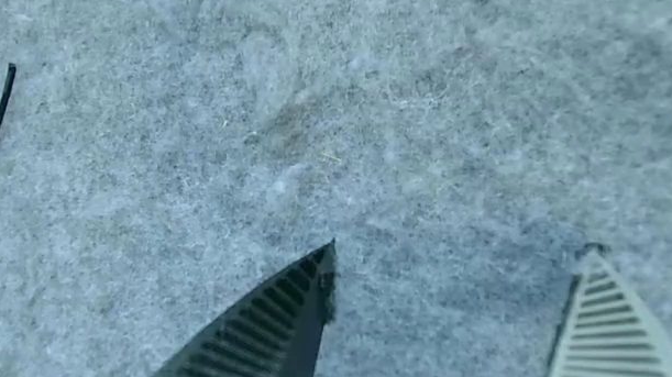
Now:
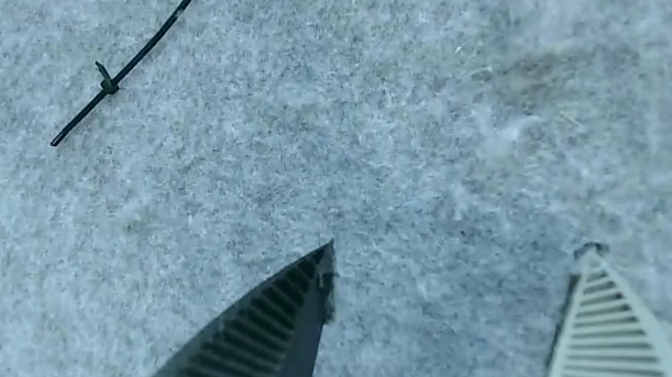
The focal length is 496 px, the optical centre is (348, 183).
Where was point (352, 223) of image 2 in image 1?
[185, 306]
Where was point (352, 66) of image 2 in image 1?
[147, 162]
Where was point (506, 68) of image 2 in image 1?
[268, 128]
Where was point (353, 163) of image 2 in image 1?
[171, 250]
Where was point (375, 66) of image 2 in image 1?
[165, 157]
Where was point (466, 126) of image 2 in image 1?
[252, 188]
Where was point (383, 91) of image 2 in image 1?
[178, 178]
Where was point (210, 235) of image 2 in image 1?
[67, 360]
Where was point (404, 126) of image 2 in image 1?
[203, 204]
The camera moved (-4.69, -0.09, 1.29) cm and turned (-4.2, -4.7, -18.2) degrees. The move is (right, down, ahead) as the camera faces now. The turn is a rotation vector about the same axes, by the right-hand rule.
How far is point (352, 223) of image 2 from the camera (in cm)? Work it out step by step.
Match in image 1: (185, 306)
Lens distortion: small
Corrected for the turn = (185, 306) rotated by (4.2, 4.7, 18.2) degrees = (207, 218)
Shift in x = 207 - 352 = -145 px
Pixels from centre = 207 - 348 = -141 px
Depth = (focal length * move right - pixels from centre * move ahead) / shift = (496 * (-4.69) - (-141) * 1.29) / (-145) = (-2326.24 - (-181.89)) / (-145) = -2144.35 / (-145) = 14.8 cm
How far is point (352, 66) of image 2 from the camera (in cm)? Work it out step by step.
Match in image 1: (147, 162)
Lens distortion: small
Corrected for the turn = (147, 162) rotated by (4.2, 4.7, 18.2) degrees = (212, 73)
Shift in x = 212 - 352 = -140 px
Pixels from centre = 212 - 348 = -136 px
Depth = (focal length * move right - pixels from centre * move ahead) / shift = (496 * (-4.69) - (-136) * 1.29) / (-140) = (-2326.24 - (-175.44)) / (-140) = -2150.8 / (-140) = 15.4 cm
